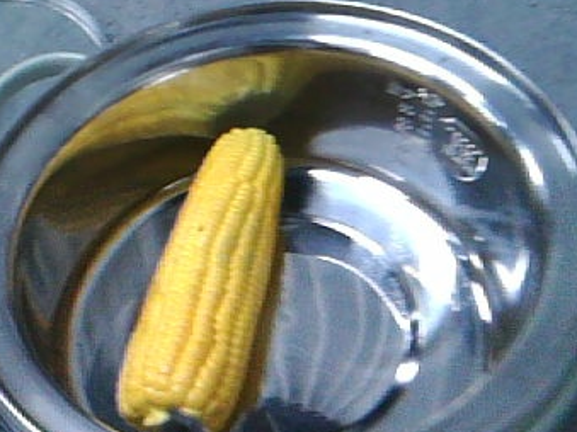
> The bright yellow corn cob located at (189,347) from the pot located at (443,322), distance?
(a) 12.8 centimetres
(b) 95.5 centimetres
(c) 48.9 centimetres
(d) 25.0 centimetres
(a) 12.8 centimetres
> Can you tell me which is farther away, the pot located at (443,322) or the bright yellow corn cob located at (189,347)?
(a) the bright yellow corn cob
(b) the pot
(b) the pot
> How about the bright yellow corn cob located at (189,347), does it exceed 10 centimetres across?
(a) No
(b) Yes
(a) No
